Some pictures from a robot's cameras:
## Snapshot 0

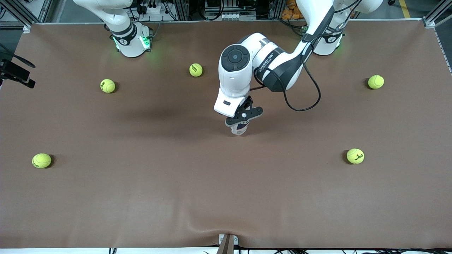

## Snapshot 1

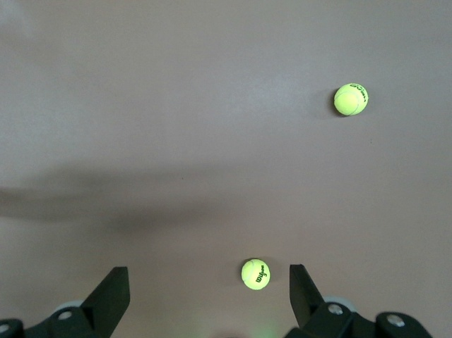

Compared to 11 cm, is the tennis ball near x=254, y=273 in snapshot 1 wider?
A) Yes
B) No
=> B
